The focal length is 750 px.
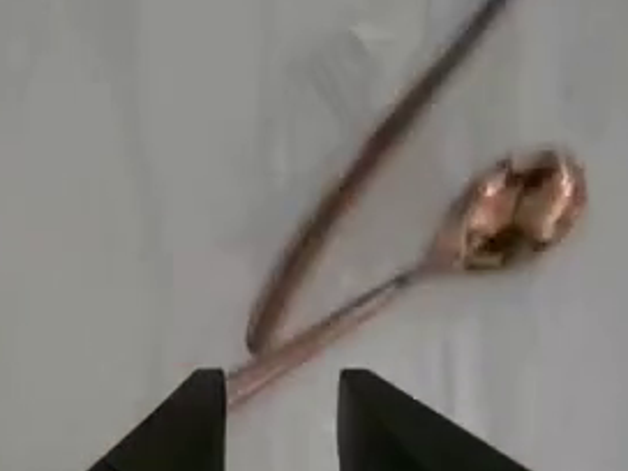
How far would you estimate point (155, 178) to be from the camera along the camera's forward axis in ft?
0.873

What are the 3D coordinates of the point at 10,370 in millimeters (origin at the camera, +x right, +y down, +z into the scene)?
(-100, 44, 232)

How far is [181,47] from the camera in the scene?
0.955 feet

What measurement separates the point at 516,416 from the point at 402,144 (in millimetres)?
103

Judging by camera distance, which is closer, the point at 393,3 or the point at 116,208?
the point at 116,208

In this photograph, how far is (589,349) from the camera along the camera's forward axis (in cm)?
25.6

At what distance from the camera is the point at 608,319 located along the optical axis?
26.1 centimetres

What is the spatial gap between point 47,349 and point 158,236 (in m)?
0.054

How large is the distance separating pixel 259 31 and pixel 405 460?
0.802 ft

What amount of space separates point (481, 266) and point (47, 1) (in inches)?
7.82

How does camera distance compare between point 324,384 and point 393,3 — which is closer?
point 324,384

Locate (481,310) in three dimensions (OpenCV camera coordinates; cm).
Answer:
(5.5, 2.5, 25.8)

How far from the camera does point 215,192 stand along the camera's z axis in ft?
0.874

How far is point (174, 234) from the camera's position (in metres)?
0.258

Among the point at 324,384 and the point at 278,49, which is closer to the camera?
the point at 324,384

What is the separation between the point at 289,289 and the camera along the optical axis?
0.833ft

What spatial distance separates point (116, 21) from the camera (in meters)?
0.294
